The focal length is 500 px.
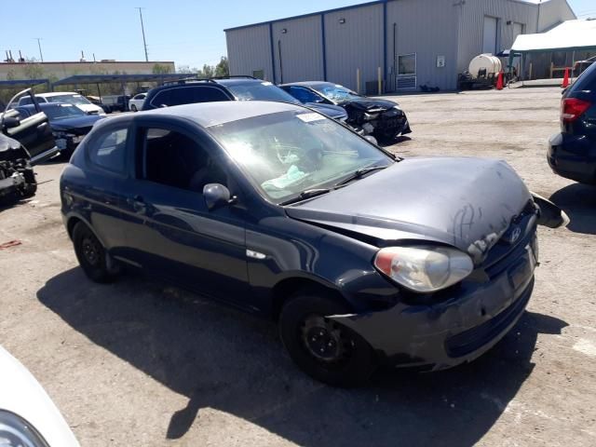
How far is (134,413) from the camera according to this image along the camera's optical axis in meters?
2.99

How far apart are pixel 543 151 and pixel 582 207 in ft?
12.6

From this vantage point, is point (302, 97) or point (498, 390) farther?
point (302, 97)

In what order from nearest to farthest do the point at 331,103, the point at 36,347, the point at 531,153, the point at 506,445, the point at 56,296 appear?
the point at 506,445, the point at 36,347, the point at 56,296, the point at 531,153, the point at 331,103

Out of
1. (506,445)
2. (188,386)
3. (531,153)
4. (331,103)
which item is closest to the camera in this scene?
(506,445)

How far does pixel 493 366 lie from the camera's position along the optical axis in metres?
3.10

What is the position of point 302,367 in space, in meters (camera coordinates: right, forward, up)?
(0.03, 3.10, -0.90)

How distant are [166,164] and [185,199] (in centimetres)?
47

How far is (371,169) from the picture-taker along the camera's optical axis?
3.70 metres

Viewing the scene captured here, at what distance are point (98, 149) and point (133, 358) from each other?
2.10 metres

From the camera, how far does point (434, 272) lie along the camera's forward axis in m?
2.56

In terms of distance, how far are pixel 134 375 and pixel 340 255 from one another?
172cm

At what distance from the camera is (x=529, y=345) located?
327 centimetres

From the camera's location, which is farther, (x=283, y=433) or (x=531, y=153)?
(x=531, y=153)

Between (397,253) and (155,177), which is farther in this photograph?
(155,177)

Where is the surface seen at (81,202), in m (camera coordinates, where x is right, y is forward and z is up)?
(-2.04, 4.67, 0.20)

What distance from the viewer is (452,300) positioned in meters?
2.56

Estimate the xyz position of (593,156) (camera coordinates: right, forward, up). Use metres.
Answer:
(3.26, 5.47, 0.73)

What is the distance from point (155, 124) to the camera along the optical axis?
3953mm

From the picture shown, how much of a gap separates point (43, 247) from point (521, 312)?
18.6 feet

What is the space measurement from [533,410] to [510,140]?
9.39m

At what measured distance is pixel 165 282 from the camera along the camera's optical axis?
400cm

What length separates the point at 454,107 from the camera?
66.5 feet
